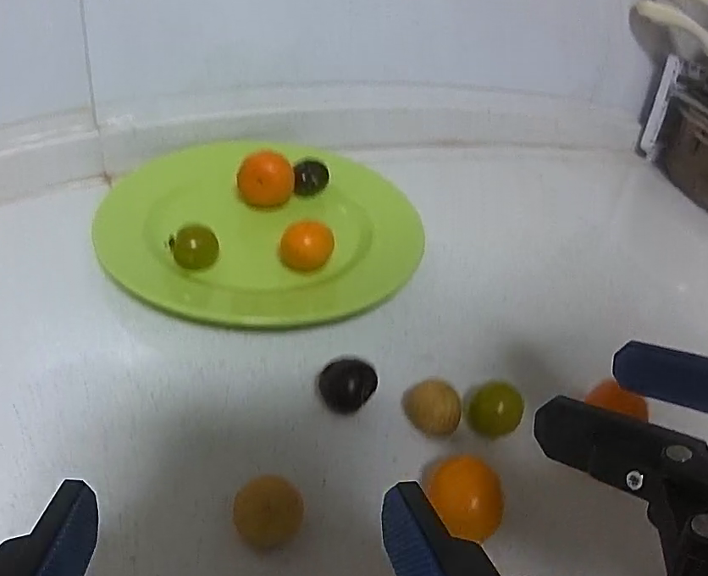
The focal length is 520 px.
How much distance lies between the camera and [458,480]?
0.645 ft

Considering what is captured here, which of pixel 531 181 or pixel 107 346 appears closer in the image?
pixel 107 346

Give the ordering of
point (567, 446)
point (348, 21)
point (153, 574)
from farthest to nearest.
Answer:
point (348, 21), point (153, 574), point (567, 446)

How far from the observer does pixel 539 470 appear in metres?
0.24

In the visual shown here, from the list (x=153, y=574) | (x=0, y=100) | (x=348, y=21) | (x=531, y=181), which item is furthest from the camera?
(x=531, y=181)

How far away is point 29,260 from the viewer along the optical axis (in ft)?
0.97

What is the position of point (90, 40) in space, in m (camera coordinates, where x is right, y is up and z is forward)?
(-0.186, 0.196, 0.326)

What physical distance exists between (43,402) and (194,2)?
312mm

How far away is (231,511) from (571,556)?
0.16 metres

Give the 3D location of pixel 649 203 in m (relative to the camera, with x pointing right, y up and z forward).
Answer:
(0.356, 0.108, 0.545)

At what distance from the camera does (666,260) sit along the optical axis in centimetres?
44.3

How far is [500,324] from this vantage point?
0.32 meters

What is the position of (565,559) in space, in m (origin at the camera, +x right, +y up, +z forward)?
(0.104, -0.117, 0.202)

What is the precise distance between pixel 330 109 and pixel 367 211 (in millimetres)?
133

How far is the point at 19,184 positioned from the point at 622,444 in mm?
426

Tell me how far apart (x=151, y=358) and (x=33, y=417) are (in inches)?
2.69

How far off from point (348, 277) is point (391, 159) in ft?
0.68

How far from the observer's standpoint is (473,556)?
8.6 cm

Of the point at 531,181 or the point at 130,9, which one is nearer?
the point at 130,9

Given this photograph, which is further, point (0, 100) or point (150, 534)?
point (0, 100)

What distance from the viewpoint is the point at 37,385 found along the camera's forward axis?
0.732 feet

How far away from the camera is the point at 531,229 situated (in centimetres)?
42.3

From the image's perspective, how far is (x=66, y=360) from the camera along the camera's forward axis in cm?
23.9
